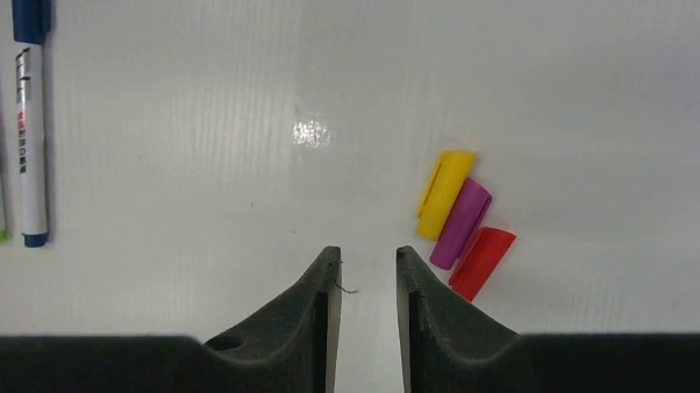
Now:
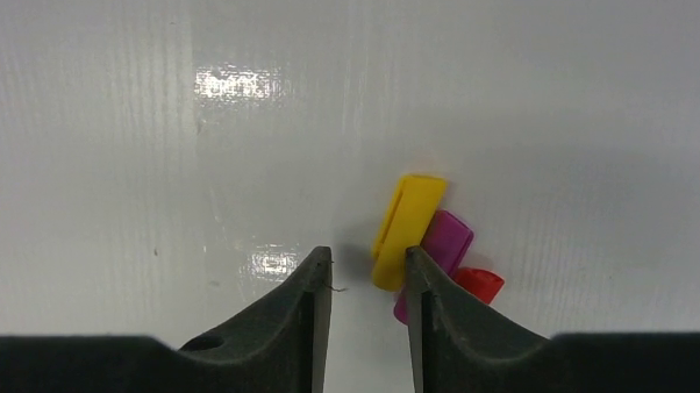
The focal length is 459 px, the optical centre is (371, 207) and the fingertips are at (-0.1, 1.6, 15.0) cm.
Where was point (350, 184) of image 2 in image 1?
[403, 156]
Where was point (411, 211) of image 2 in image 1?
[447, 179]
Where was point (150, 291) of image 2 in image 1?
[244, 234]
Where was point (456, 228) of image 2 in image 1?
[479, 193]
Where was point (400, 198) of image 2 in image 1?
[439, 169]
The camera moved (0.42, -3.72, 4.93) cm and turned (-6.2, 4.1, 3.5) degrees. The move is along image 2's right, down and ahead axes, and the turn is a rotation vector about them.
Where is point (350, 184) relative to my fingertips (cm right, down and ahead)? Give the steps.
Match in image 1: (403, 156)
Lens distortion: small
Without the rotation = (403, 156) rotated by (6.2, -4.1, -3.5) degrees = (366, 104)
Shift in y = 104 − 184 = -80 px
Pixels from centre = 104 − 207 = -103 px
Depth = (focal length × move down − pixels from centre × move ahead) ÷ shift = (459 × (-3.72) − (-103) × 4.93) ÷ (-80) = (-1707.48 − (-507.79)) ÷ (-80) = -1199.69 ÷ (-80) = 15.0 cm
Right of the camera = (x − centre x) × depth ÷ focal length = (350 − 371) × 15.0 ÷ 459 = -0.7 cm
Down from the camera = (y − centre y) × depth ÷ focal length = (184 − 207) × 15.0 ÷ 459 = -0.8 cm
From the fingertips = (right, down, depth) − fingertips = (-0.7, -0.8, 15.0) − (-0.1, 1.6, 15.0) = (-0.6, -2.4, 0.0) cm
Between the fingers? no
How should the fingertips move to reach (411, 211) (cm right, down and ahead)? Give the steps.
Match in image 1: (447, 179)
Lens distortion: small
Without the rotation = (447, 179) rotated by (6.2, -4.1, -3.5) degrees = (411, 125)
Shift in y = 125 − 211 = -86 px
Pixels from centre = 125 − 207 = -82 px
Depth = (focal length × move down − pixels from centre × move ahead) ÷ shift = (459 × (-3.72) − (-82) × 4.93) ÷ (-86) = (-1707.48 − (-404.26)) ÷ (-86) = -1303.22 ÷ (-86) = 15.2 cm
Right of the camera = (x − centre x) × depth ÷ focal length = (411 − 371) × 15.2 ÷ 459 = 1.3 cm
Down from the camera = (y − centre y) × depth ÷ focal length = (211 − 207) × 15.2 ÷ 459 = 0.1 cm
From the fingertips = (right, down, depth) − fingertips = (1.3, 0.1, 15.2) − (-0.1, 1.6, 15.0) = (1.4, -1.5, 0.2) cm
Between the fingers? maybe
